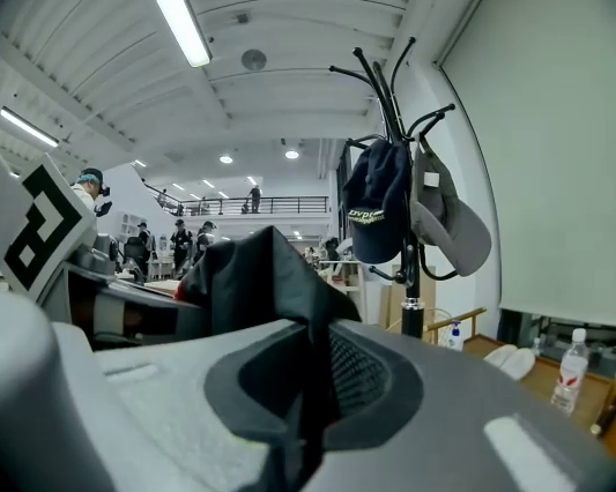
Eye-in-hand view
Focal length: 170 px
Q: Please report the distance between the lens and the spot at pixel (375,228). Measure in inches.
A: I'd say 13.1in.
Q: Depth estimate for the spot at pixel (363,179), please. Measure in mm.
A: Depth: 357mm.
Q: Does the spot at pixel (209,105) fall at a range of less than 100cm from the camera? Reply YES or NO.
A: NO
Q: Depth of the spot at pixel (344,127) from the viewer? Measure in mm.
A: About 1982mm from the camera.
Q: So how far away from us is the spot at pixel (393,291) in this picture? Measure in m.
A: Roughly 1.604m.
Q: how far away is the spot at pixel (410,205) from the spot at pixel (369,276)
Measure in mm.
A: Around 2028mm.
